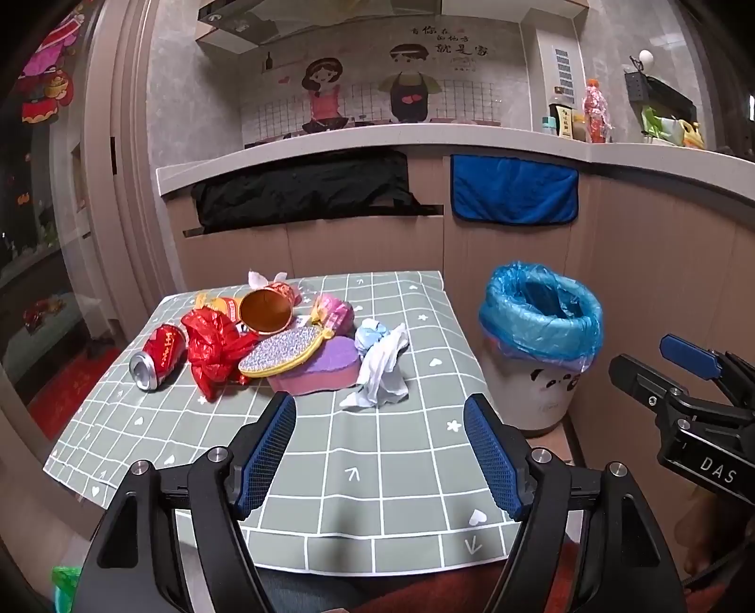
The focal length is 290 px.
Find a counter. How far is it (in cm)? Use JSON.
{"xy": [377, 140], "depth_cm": 60.5}
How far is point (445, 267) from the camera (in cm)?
76.5
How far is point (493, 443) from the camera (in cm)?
8.1
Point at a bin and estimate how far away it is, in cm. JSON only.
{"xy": [538, 349], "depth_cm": 42.2}
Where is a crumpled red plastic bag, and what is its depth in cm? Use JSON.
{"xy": [212, 353], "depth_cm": 28.3}
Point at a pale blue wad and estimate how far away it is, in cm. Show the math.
Pixel: (370, 332)
Edge pixels: (355, 347), (380, 322)
Size in the image = sqrt((380 - 355)^2 + (347 - 322)^2) = 35 px
Real size ≈ 3.8 cm
Distance from the camera = focal length * real size / size in the image = 290 * 3.8 / 35 = 31.5 cm
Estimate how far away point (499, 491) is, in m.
0.070
